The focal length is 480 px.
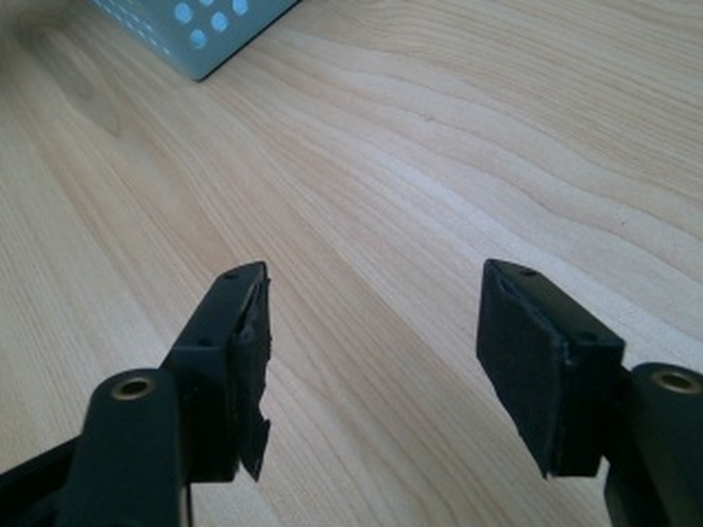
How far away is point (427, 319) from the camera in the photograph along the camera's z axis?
0.17 m

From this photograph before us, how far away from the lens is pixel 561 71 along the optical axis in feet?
0.70

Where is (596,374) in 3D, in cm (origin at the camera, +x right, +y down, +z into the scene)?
(3.5, 1.6, 7.0)

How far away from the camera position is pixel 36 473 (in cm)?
6.1

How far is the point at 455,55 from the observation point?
0.758 ft

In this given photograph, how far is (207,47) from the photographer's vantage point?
0.25 m

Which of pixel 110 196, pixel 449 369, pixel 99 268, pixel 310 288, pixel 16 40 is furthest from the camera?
pixel 16 40

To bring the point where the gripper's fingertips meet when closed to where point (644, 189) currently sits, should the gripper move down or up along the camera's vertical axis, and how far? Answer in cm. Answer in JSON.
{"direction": "up", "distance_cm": 3.4}

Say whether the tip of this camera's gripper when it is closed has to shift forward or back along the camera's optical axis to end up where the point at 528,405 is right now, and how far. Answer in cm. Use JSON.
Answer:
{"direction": "back", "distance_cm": 3.2}

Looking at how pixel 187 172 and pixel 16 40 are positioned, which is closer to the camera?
pixel 187 172

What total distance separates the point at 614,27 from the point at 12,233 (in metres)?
0.31

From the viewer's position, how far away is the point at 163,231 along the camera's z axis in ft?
0.73

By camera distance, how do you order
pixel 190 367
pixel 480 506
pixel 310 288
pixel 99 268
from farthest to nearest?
1. pixel 99 268
2. pixel 310 288
3. pixel 480 506
4. pixel 190 367

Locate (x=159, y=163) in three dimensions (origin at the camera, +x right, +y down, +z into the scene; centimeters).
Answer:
(-10.0, -5.2, 24.4)

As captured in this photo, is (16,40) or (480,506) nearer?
(480,506)

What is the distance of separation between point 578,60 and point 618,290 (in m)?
0.11

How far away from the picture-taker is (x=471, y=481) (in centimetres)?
14.6

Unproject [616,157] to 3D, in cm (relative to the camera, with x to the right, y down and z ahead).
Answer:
(10.2, -4.1, 18.7)

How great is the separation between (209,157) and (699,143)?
0.21 meters

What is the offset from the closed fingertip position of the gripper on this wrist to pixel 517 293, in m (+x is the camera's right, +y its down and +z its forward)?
(0.024, -0.001, -0.027)

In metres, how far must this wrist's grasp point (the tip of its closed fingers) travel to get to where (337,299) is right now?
0.07

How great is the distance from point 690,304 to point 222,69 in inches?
9.72

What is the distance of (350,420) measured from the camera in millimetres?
162

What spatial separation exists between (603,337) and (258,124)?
0.21 m

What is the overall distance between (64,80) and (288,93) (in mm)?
165

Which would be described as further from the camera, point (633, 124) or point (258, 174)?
point (258, 174)

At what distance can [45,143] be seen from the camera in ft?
0.90
